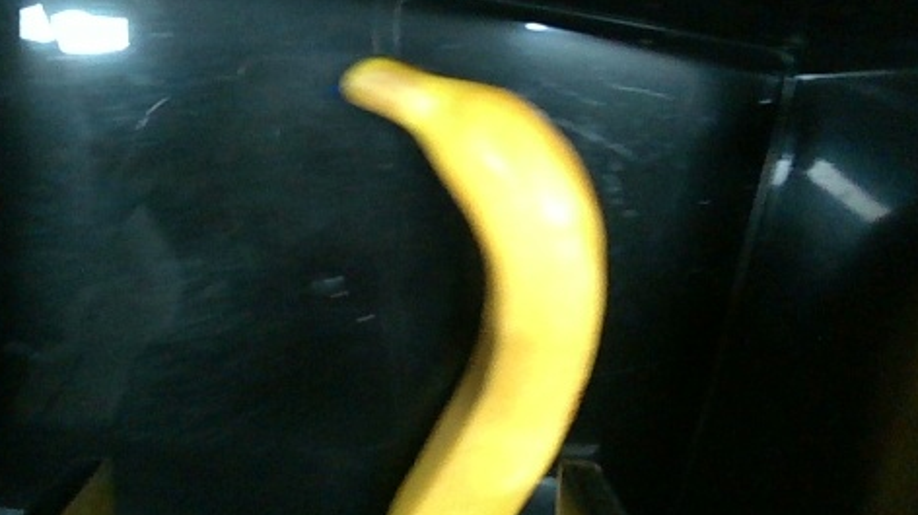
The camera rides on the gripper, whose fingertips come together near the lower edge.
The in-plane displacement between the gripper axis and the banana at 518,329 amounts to 52 millimeters right and 21 millimeters up.
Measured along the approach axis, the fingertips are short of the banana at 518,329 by 73 millimeters.
